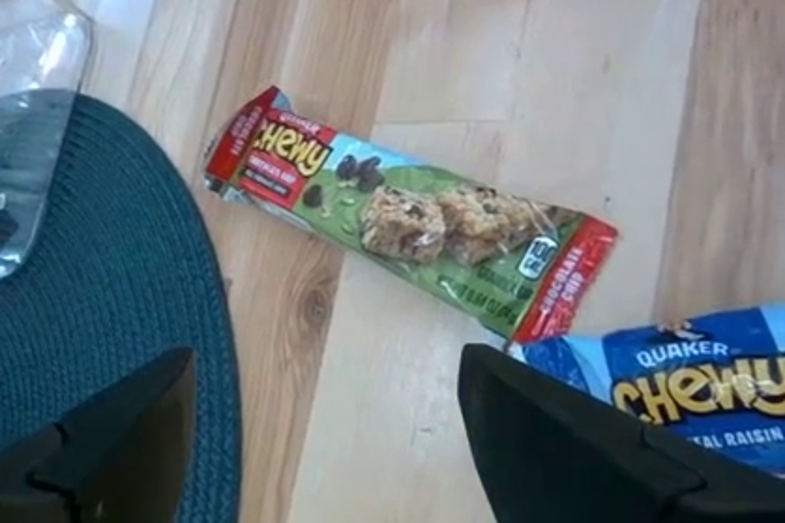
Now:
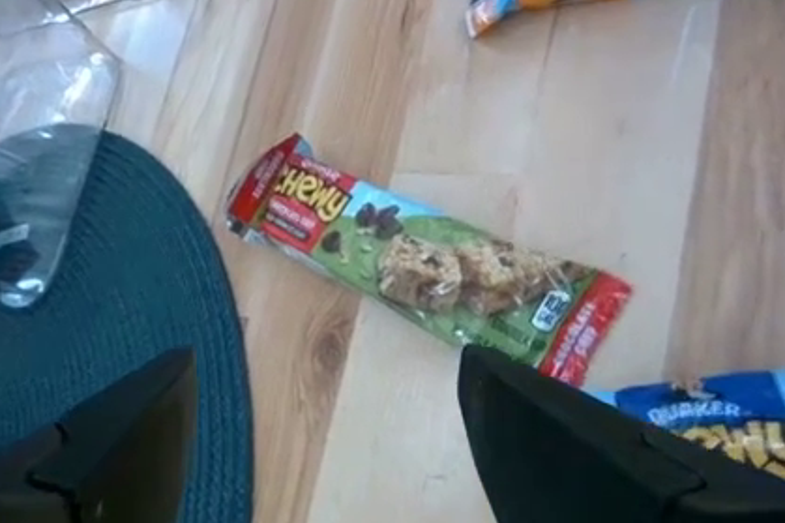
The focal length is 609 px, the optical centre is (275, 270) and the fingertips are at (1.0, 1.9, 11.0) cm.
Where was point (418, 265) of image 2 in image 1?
[402, 216]
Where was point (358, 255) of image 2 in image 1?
[340, 209]
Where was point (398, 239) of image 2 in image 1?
[380, 190]
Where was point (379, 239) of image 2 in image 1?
[361, 191]
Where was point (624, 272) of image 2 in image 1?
[610, 216]
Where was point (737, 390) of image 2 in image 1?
[725, 329]
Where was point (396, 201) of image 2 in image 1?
[377, 152]
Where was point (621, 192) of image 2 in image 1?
[607, 133]
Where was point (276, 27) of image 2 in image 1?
out of view
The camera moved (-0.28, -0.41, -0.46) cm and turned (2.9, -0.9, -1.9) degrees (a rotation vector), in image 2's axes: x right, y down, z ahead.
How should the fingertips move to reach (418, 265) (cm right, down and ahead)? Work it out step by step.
In image 1: (402, 216)
Lens distortion: small
Without the rotation = (402, 216) rotated by (-2.9, 0.9, 1.9) degrees = (413, 251)
Disparity in y = 251 - 265 = -14 px
Pixels from centre = 251 - 270 = -19 px
Depth = (focal length * move down - pixels from centre * move ahead) / disparity = (609 * (-0.41) - (-19) * (-0.46)) / (-14) = (-249.69 - 8.74) / (-14) = -258.43 / (-14) = 18.5 cm
Right of the camera = (x - centre x) * depth / focal length = (418 - 275) * 18.5 / 609 = 4.3 cm
Down from the camera = (y - centre y) * depth / focal length = (265 - 270) * 18.5 / 609 = -0.2 cm
Offset = (right, down, depth) - fingertips = (4.3, -0.2, 18.5) - (1.0, 1.9, 11.0) = (3.3, -2.1, 7.5) cm
Between the fingers? no
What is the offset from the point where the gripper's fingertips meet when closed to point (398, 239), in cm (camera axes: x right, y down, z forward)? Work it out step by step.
In image 1: (380, 190)
Lens distortion: small
Without the rotation = (380, 190) rotated by (-2.9, 0.9, 1.9) degrees = (391, 225)
Disparity in y = 225 - 239 = -14 px
Pixels from centre = 225 - 270 = -45 px
Depth = (focal length * move down - pixels from centre * move ahead) / disparity = (609 * (-0.41) - (-45) * (-0.46)) / (-14) = (-249.69 - 20.7) / (-14) = -270.39 / (-14) = 19.3 cm
Right of the camera = (x - centre x) * depth / focal length = (398 - 275) * 19.3 / 609 = 3.9 cm
Down from the camera = (y - centre y) * depth / focal length = (239 - 270) * 19.3 / 609 = -1.0 cm
Offset = (right, down, depth) - fingertips = (3.9, -1.0, 19.3) - (1.0, 1.9, 11.0) = (2.9, -2.9, 8.3) cm
Between the fingers? no
